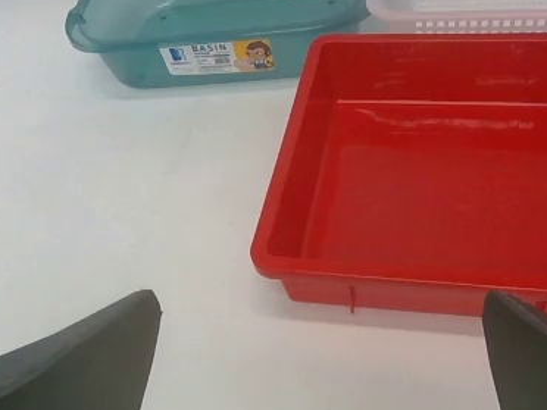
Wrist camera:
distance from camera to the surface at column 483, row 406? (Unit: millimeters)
Depth: 400 millimeters.
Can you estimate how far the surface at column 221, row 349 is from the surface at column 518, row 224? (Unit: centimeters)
Roughly 28.1 centimeters.
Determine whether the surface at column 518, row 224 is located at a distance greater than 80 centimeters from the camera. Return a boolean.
false
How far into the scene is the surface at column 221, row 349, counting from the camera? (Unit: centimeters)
I'd estimate 47.4 centimeters.
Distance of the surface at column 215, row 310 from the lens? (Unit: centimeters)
It's roughly 50.0 centimeters from the lens.
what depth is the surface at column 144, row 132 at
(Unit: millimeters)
Depth: 677 millimeters.
